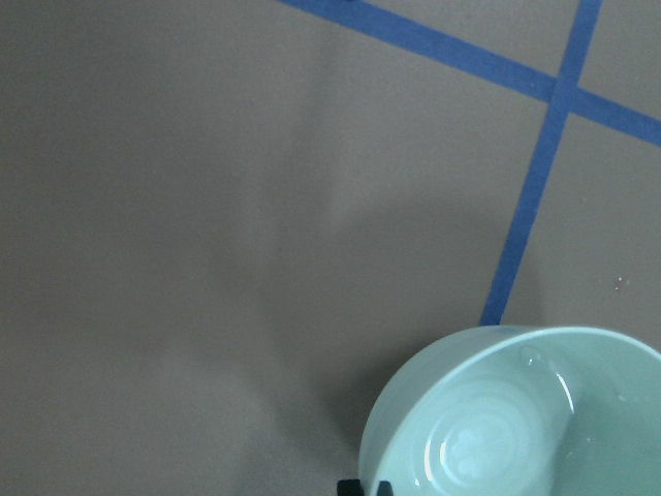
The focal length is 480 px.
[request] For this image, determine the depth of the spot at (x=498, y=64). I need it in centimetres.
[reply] 17.6 cm
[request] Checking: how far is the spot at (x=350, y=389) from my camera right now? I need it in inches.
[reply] 7.3 in
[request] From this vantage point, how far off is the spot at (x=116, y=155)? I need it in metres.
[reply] 0.151 m
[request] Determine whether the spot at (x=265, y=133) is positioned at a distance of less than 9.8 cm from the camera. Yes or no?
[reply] No
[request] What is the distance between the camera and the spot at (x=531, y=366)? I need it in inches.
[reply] 7.5 in
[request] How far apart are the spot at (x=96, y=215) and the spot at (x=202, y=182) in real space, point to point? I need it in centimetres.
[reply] 3.5 cm
